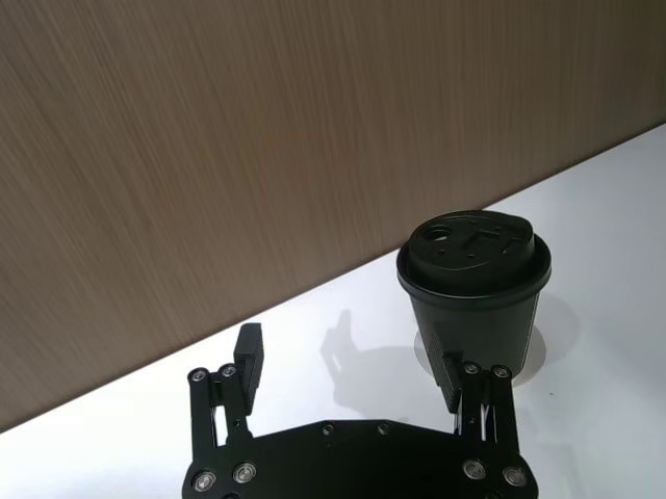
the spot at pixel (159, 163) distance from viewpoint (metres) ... 0.32
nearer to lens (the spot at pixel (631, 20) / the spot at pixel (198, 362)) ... spot at pixel (198, 362)
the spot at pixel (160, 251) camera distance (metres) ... 0.34
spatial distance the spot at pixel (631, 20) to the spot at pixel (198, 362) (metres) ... 0.62
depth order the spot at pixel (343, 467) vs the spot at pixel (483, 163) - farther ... spot at pixel (483, 163)
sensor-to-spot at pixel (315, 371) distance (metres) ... 0.33
